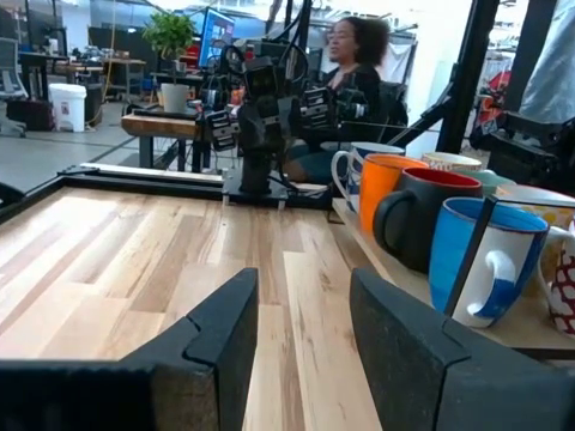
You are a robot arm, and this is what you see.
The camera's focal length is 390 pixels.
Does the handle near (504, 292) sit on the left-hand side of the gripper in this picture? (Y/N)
N
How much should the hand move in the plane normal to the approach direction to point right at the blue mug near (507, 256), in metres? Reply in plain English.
The alignment correction needed for the blue mug near (507, 256) in the gripper's frame is 0.179 metres to the right and 0.081 metres down.
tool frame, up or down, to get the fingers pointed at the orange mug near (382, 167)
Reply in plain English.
In the tool frame, pointing straight at the orange mug near (382, 167) requires the gripper to move down.
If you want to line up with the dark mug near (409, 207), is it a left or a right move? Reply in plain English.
The lateral correction needed for the dark mug near (409, 207) is to the right.
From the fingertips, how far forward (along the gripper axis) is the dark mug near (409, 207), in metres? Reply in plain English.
The axial distance from the jaws to the dark mug near (409, 207) is 0.309 metres.
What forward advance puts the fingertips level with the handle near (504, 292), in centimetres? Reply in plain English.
Looking down the gripper's axis, the fingertips are behind the handle near (504, 292) by 18.5 centimetres.
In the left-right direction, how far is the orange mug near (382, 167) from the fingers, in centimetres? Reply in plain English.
The arm's lateral step to align the jaws with the orange mug near (382, 167) is 12.7 centimetres to the right.
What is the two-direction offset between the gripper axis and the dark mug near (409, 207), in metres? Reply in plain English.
The in-plane displacement from the gripper axis to the dark mug near (409, 207) amounts to 0.137 metres to the right and 0.078 metres down.
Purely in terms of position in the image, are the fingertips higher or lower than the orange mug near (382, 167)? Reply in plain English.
The fingertips are lower in the image.
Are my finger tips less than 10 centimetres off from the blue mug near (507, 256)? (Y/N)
N
